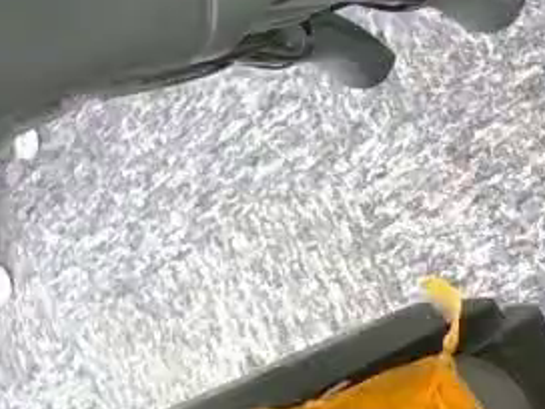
### Is the spot at pixel (67, 291) further back in the scene than the spot at pixel (309, 267)?
yes

### Does the spot at pixel (333, 143) or the spot at pixel (11, 363) sit farther from the camera? Answer in a sentence.
Of the spot at pixel (333, 143) and the spot at pixel (11, 363), the camera is farther from the spot at pixel (11, 363).

### Depth to the spot at pixel (267, 201), please. In cm, please. Answer in a sentence.
In camera coordinates, the spot at pixel (267, 201) has a depth of 84.1 cm.

### distance the spot at pixel (439, 147) and the spot at pixel (309, 267)
In cm, please. Answer in a sentence.
The direct distance between the spot at pixel (439, 147) and the spot at pixel (309, 267) works out to 18.7 cm.

